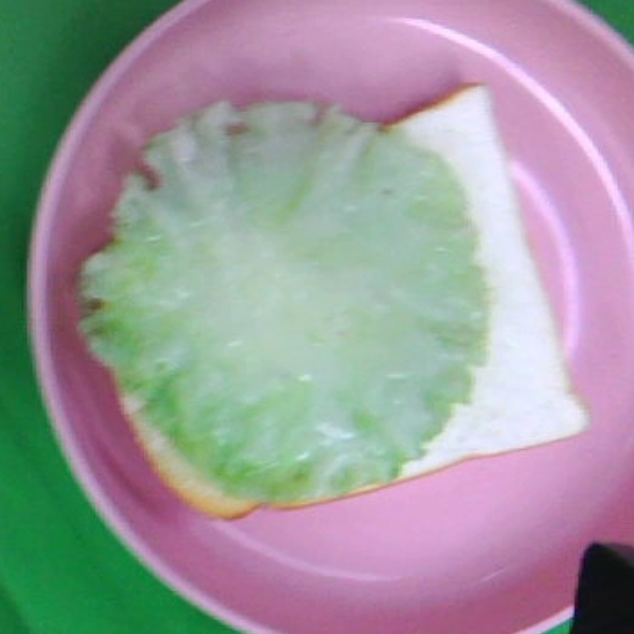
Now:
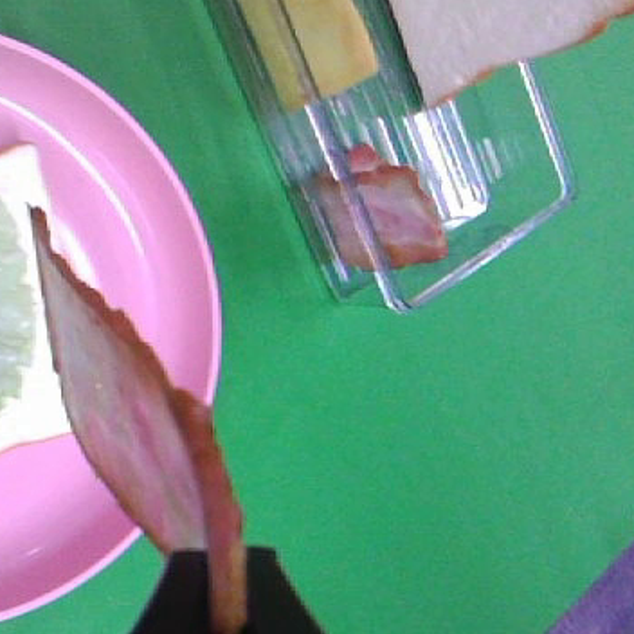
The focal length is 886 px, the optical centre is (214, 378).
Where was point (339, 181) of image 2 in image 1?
out of view
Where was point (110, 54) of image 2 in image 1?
out of view
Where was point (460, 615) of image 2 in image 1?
out of view
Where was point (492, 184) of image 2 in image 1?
out of view
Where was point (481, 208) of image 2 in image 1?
out of view
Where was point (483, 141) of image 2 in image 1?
out of view
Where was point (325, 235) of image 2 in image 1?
out of view
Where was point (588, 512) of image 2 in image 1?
out of view
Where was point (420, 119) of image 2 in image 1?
out of view
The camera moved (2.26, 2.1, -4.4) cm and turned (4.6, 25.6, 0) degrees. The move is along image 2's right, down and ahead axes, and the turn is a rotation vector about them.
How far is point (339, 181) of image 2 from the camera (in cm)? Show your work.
Same point in image 1: out of view, so can't triangulate
Depth by eye ≈ 37.3 cm
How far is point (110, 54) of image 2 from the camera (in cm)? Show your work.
Same point in image 1: out of view, so can't triangulate
Depth by eye ≈ 37.0 cm
